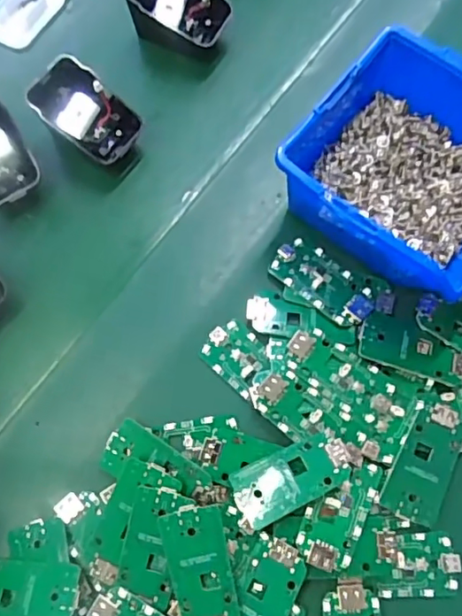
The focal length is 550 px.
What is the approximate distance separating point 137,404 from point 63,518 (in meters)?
0.074

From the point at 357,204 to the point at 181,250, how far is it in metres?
0.107

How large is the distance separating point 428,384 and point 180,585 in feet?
0.572

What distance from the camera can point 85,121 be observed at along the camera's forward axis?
1.209 feet

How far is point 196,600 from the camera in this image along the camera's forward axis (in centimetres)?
26.5

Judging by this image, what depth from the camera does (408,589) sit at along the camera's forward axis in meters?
0.286

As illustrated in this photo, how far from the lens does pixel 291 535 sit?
28.7 centimetres

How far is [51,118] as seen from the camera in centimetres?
36.0

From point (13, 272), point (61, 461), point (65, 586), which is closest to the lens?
point (65, 586)

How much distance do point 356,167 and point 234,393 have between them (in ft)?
0.491

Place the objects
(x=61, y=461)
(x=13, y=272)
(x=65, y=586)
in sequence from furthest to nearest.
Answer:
(x=13, y=272), (x=61, y=461), (x=65, y=586)

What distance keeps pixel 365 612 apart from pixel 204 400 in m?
0.138

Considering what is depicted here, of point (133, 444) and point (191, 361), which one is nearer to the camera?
point (133, 444)

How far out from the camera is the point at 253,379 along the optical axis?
0.320 metres

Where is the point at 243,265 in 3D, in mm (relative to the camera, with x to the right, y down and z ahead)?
(7, -25, 345)

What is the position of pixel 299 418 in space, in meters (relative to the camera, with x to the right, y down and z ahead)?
(0.037, 0.062, 0.305)

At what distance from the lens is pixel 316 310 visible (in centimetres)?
33.0

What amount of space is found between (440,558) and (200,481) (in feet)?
0.437

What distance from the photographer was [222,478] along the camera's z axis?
29.5 centimetres

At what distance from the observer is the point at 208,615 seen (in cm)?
26.3

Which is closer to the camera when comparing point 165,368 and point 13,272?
point 165,368

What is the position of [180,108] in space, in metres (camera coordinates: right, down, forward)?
(-0.037, -0.136, 0.392)

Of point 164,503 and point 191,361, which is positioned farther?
point 191,361
